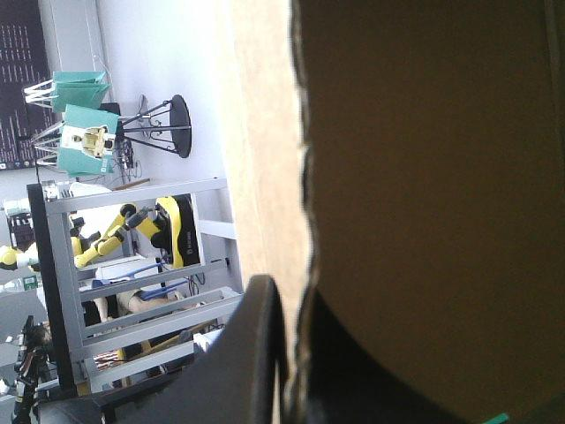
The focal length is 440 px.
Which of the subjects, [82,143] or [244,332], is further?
[82,143]

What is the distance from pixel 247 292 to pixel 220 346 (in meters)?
0.024

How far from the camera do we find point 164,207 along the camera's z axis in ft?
10.864

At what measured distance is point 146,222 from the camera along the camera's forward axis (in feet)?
11.120

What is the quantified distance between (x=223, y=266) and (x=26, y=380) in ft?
4.494

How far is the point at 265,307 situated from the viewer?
3.74 inches

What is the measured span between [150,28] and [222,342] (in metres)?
4.041

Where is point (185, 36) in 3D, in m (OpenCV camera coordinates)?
(-0.672, -1.109, 3.165)

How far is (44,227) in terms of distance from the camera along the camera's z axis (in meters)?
1.610

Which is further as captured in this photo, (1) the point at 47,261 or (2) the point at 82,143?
(2) the point at 82,143

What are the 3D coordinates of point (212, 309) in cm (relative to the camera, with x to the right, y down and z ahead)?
(-32.3, 57.9, 212.1)

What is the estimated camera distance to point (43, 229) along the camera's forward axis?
5.278ft

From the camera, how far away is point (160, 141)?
379.1 centimetres

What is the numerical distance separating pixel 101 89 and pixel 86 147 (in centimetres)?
46.4

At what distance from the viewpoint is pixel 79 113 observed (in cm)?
330.7

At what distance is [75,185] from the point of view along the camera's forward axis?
3.491 m

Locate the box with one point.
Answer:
[424, 177]
